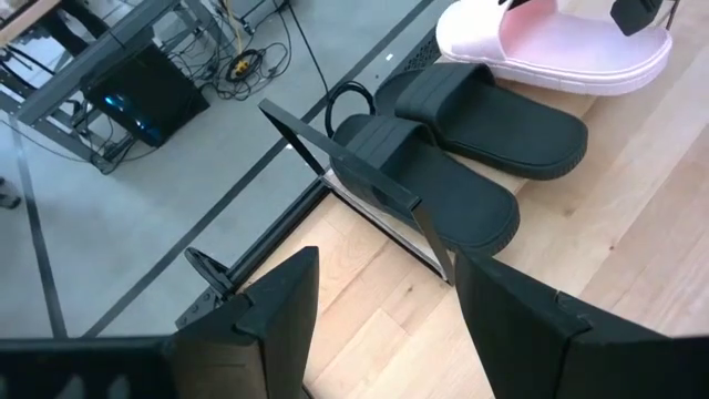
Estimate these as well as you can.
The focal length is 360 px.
Q1. What's the spatial distance between the surface at (101, 289) and the surface at (479, 125)?
(a) 2.19 m
(b) 1.02 m
A1. a

Q2. Let me know the depth of the surface at (101, 289).
(a) 3.45 m
(b) 1.88 m
A2. b

Q3. What's farther from the viewpoint: the surface at (386, 68) or the surface at (479, 125)?
(a) the surface at (386, 68)
(b) the surface at (479, 125)
A3. a

Q4. Tell me if the surface at (585, 159) is beyond 0.16 m from the camera.
(a) No
(b) Yes
A4. b

Q5. please estimate depth for the surface at (242, 187)
(a) 0.21 m
(b) 1.88 m
(c) 0.91 m
(d) 0.44 m
A5. b

